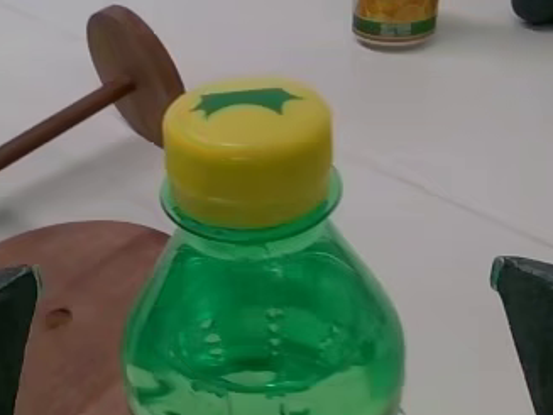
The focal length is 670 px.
Measured across, the yellow cap comes to 1 in.
